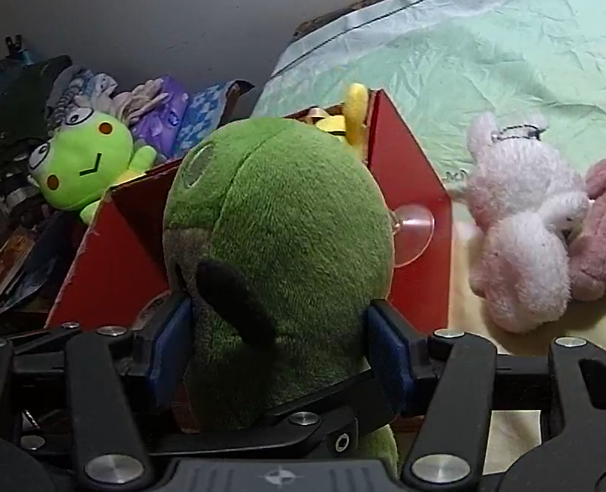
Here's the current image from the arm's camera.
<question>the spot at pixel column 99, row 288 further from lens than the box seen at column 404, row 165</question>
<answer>yes</answer>
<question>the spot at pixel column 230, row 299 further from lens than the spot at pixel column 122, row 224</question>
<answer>no</answer>
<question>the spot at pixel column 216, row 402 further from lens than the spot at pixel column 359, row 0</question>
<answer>no</answer>
